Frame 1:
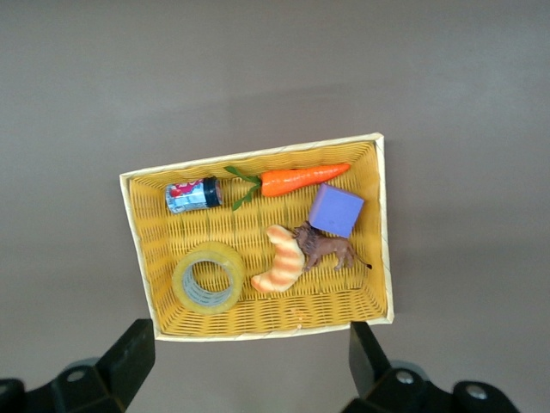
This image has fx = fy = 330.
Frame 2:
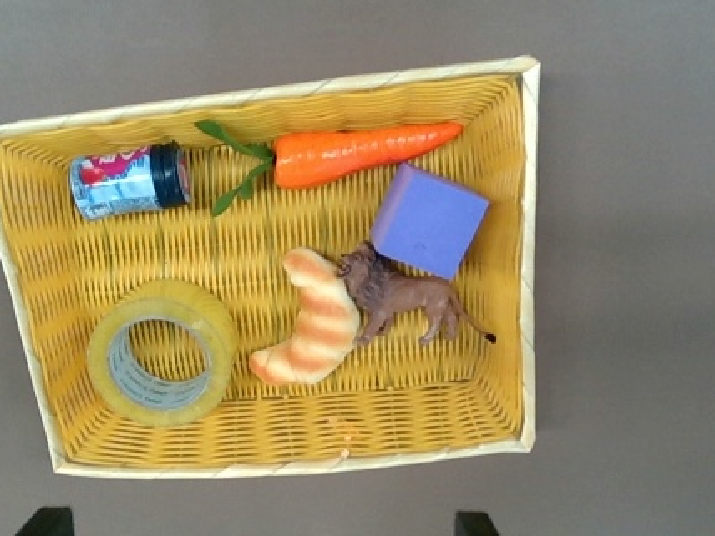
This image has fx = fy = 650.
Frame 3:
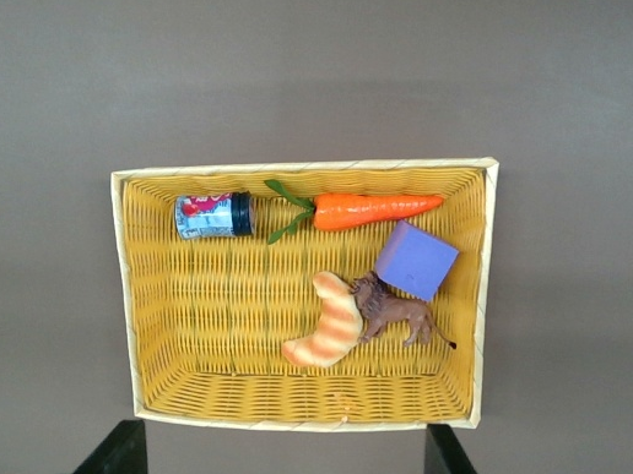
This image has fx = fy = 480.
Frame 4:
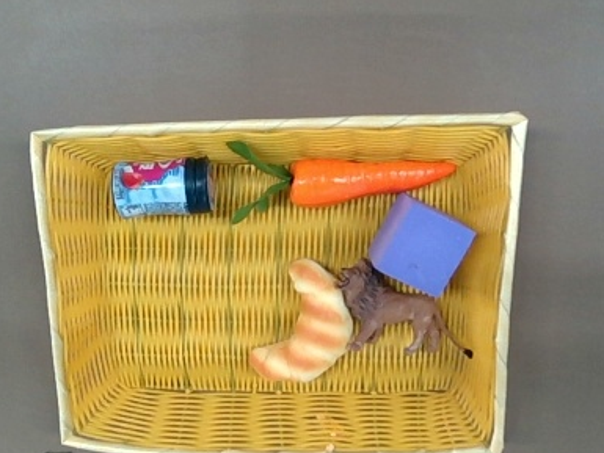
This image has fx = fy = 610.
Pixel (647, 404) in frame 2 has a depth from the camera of 22.2 inches.
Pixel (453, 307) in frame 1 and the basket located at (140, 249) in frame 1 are 20.8 inches apart.
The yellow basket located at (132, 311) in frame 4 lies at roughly 22.4 inches from the camera.
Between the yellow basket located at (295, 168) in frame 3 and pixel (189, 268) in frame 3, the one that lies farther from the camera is pixel (189, 268) in frame 3.
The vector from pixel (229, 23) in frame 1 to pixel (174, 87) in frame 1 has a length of 5.2 inches.
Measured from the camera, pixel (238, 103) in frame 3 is 21.1 inches away.
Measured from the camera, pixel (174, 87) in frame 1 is 21.0 inches away.
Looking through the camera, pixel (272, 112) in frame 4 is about 21.1 inches away.
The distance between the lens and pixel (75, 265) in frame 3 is 22.6 inches.
